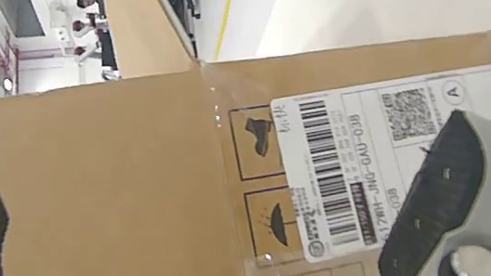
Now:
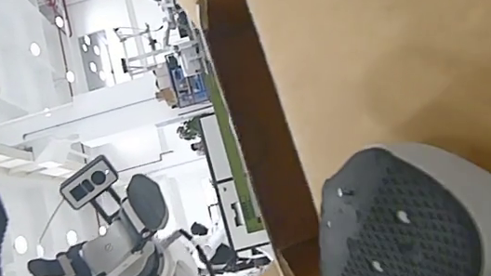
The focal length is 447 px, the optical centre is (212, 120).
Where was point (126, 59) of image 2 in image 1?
hidden
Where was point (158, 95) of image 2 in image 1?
hidden
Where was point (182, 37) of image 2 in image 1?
hidden
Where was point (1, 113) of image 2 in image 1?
out of view
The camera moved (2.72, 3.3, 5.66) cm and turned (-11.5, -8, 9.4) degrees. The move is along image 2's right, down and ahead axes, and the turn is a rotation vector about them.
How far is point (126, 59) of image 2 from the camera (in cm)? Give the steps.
Same point in image 1: hidden, so can't triangulate
Depth: about 615.9 cm
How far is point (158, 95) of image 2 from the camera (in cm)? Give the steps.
Same point in image 1: hidden, so can't triangulate
Depth: about 601.2 cm
